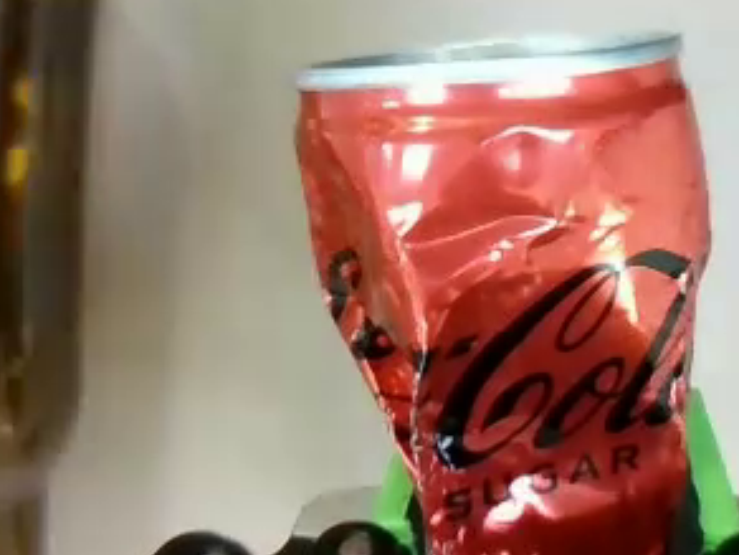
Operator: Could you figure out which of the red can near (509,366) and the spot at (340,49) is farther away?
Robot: the spot at (340,49)
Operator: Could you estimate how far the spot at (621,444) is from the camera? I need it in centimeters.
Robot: 11.4 cm
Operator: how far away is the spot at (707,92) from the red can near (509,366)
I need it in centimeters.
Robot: 13.7 cm
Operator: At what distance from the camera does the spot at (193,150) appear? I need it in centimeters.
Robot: 21.6 cm
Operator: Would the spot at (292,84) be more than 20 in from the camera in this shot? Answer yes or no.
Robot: no
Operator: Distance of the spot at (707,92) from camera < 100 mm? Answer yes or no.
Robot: no
